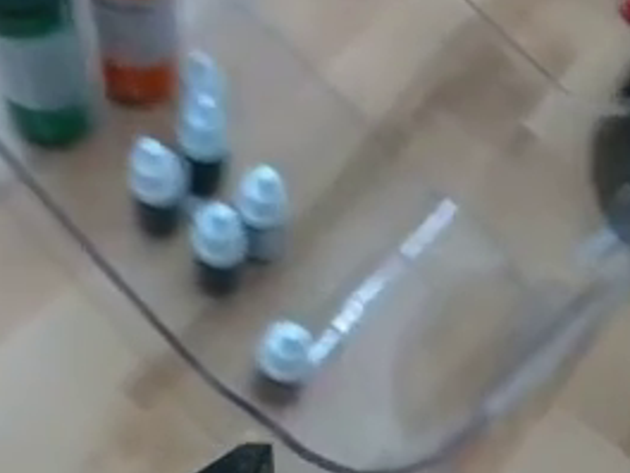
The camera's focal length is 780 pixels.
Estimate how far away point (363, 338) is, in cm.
31.6
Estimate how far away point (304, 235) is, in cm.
32.8
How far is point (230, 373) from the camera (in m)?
0.297
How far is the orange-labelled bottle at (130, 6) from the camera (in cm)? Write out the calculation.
Actual size ≈ 3.0 cm
Edge pixels: (91, 7), (174, 5)
Size in pixels = √((174 − 91)² + (7 − 5)²) = 83 px
Distance from the camera = focal length × actual size ÷ size in pixels = 780 × 3.0 ÷ 83 = 28.2 cm
